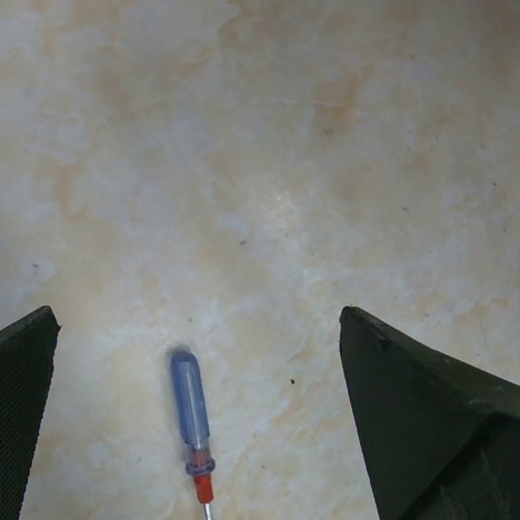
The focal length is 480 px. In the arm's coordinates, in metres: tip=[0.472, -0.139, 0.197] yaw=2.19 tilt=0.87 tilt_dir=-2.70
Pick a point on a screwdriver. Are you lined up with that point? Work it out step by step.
Screwdriver: pixel (186, 371)
Going straight down, the gripper lands at: (145, 282)
Gap right in the image ≈ 0.026 m
Gap up in the image ≈ -0.059 m
Image right, in the arm's axes = (cos(yaw), sin(yaw)) = (cos(2.19), sin(2.19)) = (-0.580, 0.814)
Image up, in the arm's axes = (-sin(yaw), cos(yaw)) = (-0.814, -0.580)
Move = gap right × image right + gap up × image up = 0.026 × (-0.580, 0.814) + (-0.059) × (-0.814, -0.580) = (0.033, 0.055) m
New position = tip + move = (0.472, -0.139) + (0.033, 0.055) = (0.505, -0.084) m
Distance to move = √(0.033² + 0.055²) = 0.064 m
Lined up (within 0.02 m)? 0.064 ≥ 0.02, so no
